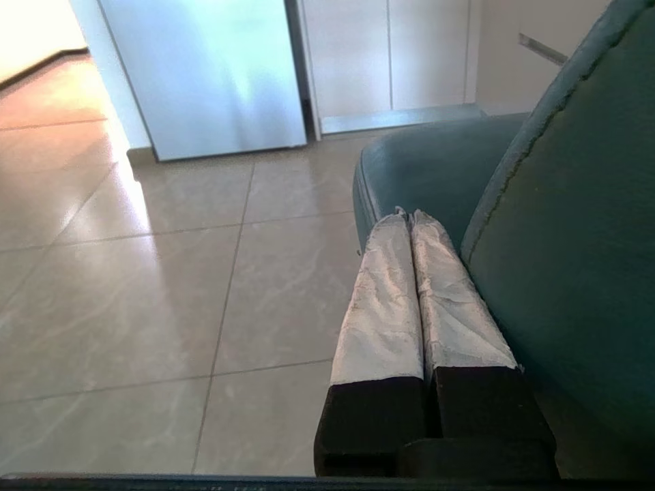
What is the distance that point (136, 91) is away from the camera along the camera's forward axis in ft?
5.270

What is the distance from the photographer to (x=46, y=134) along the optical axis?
2.196 m

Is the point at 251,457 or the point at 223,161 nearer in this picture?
the point at 251,457

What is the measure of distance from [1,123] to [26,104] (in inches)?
10.67

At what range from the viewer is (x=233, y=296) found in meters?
1.139

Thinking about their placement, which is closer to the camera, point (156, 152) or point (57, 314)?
point (57, 314)

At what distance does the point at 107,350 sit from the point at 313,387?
489mm

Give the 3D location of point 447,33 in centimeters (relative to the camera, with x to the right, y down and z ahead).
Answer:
(45.7, -80.5, 163.5)

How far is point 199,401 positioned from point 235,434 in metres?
0.115

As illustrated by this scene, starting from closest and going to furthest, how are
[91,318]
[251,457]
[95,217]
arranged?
[251,457], [91,318], [95,217]

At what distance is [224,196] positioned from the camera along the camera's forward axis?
154.9cm

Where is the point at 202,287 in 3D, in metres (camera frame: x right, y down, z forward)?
(-0.318, 0.109, 1.178)

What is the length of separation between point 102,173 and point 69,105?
100.2 cm

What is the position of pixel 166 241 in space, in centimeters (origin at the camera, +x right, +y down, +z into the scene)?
(-47.8, -1.3, 137.2)

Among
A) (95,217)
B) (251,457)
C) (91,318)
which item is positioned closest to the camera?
(251,457)

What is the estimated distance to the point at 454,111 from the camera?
1797 millimetres

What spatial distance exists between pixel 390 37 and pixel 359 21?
5.06 inches

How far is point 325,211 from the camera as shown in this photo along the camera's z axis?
4.613 ft

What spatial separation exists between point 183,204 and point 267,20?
69.2 centimetres

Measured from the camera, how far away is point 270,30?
1.560m

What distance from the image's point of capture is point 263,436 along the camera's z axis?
82.3 cm

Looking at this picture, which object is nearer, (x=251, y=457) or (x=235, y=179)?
(x=251, y=457)

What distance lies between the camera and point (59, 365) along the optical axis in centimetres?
101.7
